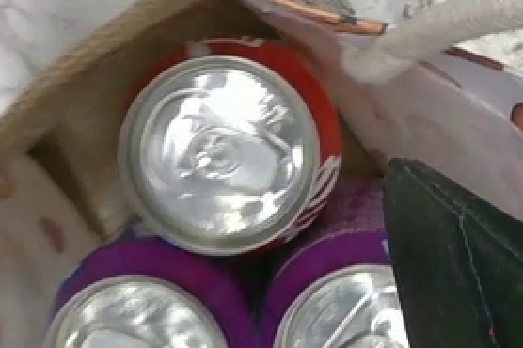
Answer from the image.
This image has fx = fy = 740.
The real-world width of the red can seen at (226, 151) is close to 62 millimetres.
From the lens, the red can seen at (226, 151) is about 198 millimetres away.
